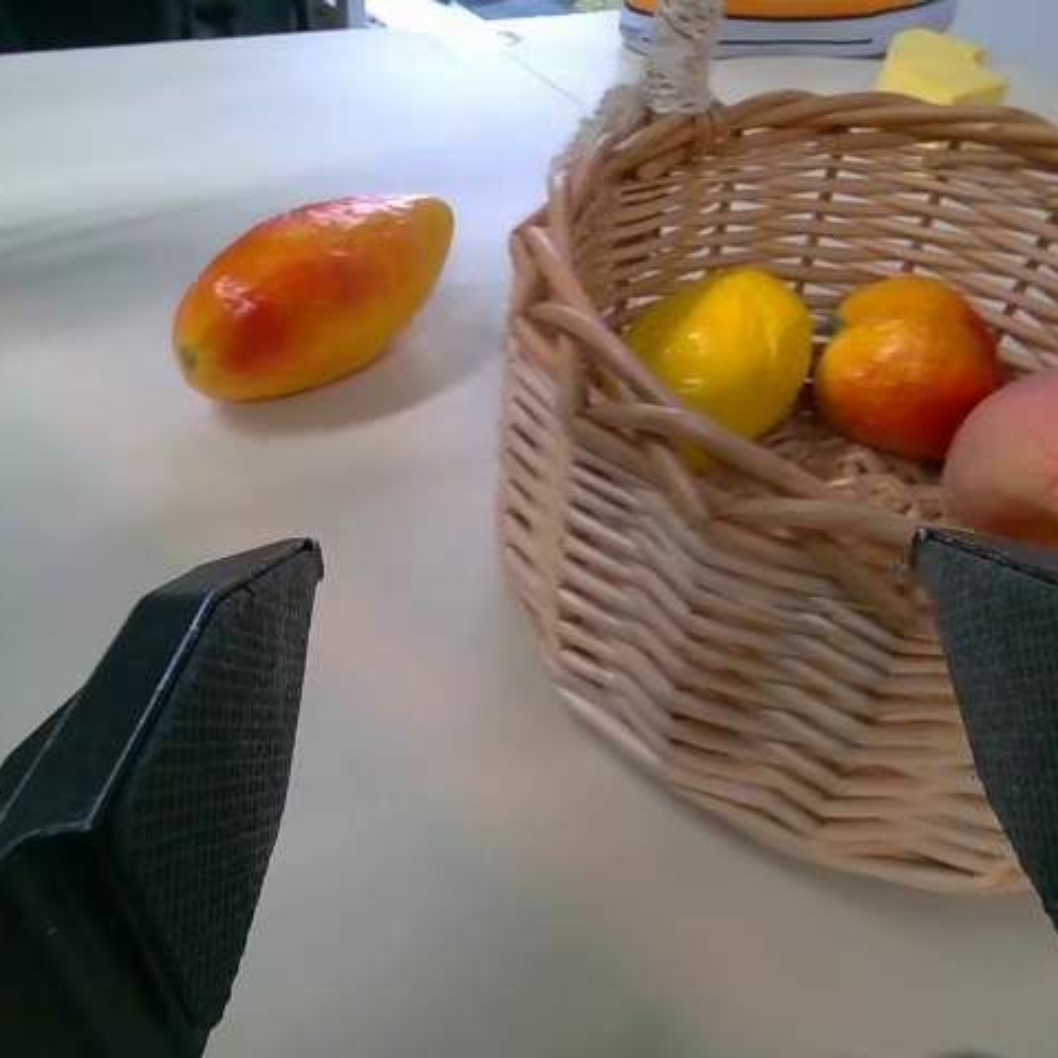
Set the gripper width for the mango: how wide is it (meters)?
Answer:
0.056 m.
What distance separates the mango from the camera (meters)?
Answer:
0.278 m.
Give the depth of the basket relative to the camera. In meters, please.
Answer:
0.158 m.
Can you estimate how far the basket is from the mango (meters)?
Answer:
0.187 m.
